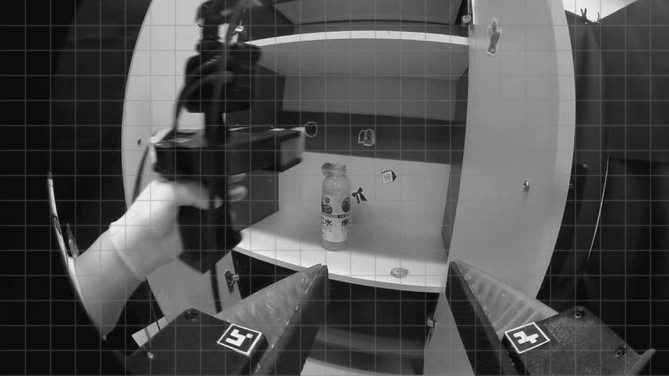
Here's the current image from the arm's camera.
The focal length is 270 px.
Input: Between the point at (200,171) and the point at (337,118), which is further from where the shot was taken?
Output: the point at (337,118)
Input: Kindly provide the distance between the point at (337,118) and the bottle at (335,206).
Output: 0.283 m
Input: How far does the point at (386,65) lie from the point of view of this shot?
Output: 0.529 m
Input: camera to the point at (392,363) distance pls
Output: 0.514 m
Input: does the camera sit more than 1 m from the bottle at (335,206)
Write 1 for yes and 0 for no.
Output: 0
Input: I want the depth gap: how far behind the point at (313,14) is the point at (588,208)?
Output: 0.128 m
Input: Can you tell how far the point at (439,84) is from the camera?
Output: 0.588 m
